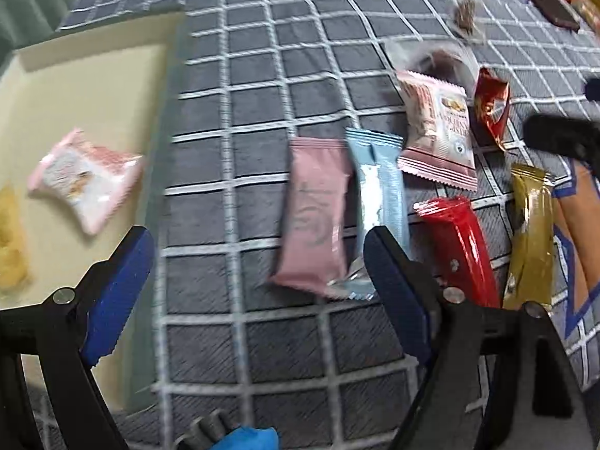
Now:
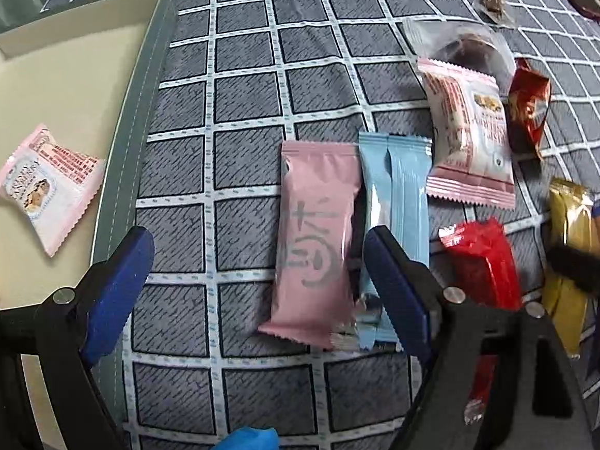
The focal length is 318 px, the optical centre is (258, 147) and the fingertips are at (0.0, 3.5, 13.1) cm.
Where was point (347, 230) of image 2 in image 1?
[341, 204]
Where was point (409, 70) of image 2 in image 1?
[389, 82]
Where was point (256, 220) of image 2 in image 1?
[269, 200]
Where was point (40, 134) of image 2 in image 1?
[76, 135]
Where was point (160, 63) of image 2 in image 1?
[180, 78]
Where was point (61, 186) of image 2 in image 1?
[101, 177]
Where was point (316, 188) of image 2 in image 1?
[316, 172]
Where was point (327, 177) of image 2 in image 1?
[324, 164]
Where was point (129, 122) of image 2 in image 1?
[161, 125]
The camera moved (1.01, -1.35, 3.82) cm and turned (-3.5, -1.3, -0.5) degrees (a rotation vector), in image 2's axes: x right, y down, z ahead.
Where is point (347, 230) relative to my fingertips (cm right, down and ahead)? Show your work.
In image 1: (341, 204)
Lens distortion: small
With the camera's turn undone = (341, 204) rotated by (3.5, 1.3, 0.5) degrees = (348, 185)
Shift in y = 185 - 230 = -45 px
Pixels from centre = 185 - 147 = 38 px
Depth = (focal length * move down - pixels from centre * move ahead) / shift = (318 * (-1.35) - 38 * 3.82) / (-45) = (-429.3 - 145.16) / (-45) = -574.46 / (-45) = 12.8 cm
Right of the camera ≈ 3.8 cm
Down from the camera ≈ 3.5 cm
Offset = (right, down, depth) - fingertips = (3.8, 3.5, 12.8) - (0.0, 3.5, 13.1) = (3.8, 0.0, -0.3) cm
If I closed now, would that point be between the fingertips? maybe
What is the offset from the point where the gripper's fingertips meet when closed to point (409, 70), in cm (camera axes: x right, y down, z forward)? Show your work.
In image 1: (389, 82)
Lens distortion: too large to triangulate
Depth by eye ≈ 17.3 cm
Right of the camera ≈ 9.2 cm
Down from the camera ≈ -4.6 cm
Offset = (right, down, depth) - fingertips = (9.2, -4.6, 17.3) - (0.0, 3.5, 13.1) = (9.2, -8.1, 4.2) cm
If I closed now, would that point be between the fingertips? no
